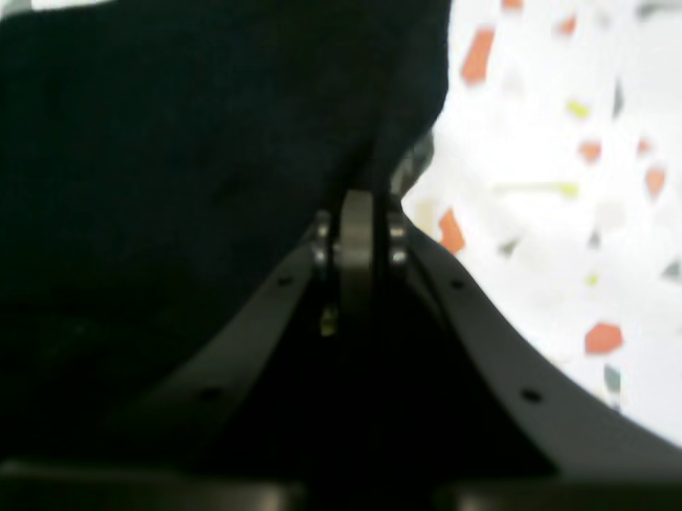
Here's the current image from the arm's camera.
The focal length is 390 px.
Tell me: point (180, 307) or point (480, 343), which is nearer the camera? Answer in a sentence.
It looks like point (480, 343) is nearer.
What's the camera depth reading for point (507, 113), in millimetres? Tell me briefly.
126 millimeters or so.
Report the depth value at point (680, 143). Give it in millimetres. Tell me briefly.
Roughly 122 millimeters from the viewpoint.
What's the camera's distance to point (557, 59), in millimetres? Answer in a sentence.
Its depth is about 124 millimeters.
Compute the depth of point (191, 113) in camera coordinates. Give it in millimetres. Tell me briefly.
Close to 127 millimeters.
I'd like to know the distance between point (557, 59) and point (180, 307). Give it in millimetres. Tell me briefly.
~149 millimeters
